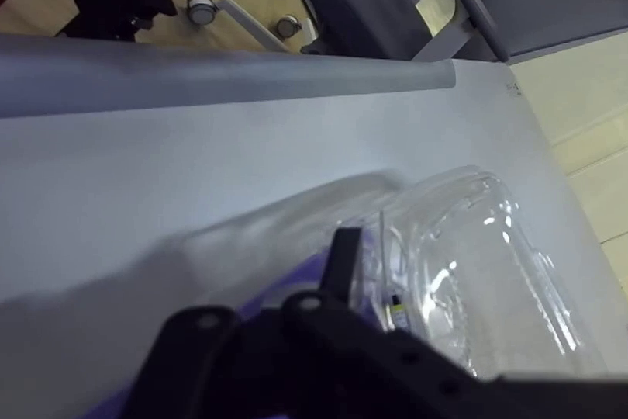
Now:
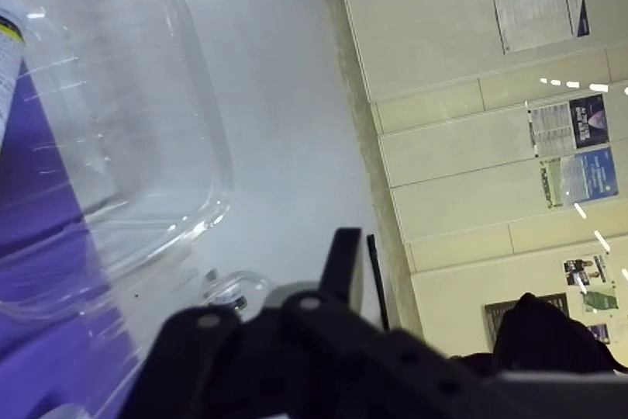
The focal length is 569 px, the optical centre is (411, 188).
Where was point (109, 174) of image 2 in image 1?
hidden
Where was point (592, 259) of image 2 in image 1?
out of view
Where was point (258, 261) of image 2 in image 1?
hidden
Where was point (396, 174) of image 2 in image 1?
[588, 214]
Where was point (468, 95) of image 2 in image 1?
out of view
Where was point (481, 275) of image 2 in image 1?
out of view
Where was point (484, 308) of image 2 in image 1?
out of view
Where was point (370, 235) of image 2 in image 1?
out of view
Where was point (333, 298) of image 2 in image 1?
on the gripper
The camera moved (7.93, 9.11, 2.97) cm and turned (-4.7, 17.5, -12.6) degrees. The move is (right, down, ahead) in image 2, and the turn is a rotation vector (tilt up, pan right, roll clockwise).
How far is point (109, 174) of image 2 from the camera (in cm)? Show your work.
Same point in image 1: hidden, so can't triangulate
Depth by eye: about 32.0 cm
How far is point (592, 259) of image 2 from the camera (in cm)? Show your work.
Same point in image 1: out of view, so can't triangulate
Depth by eye: about 499.6 cm
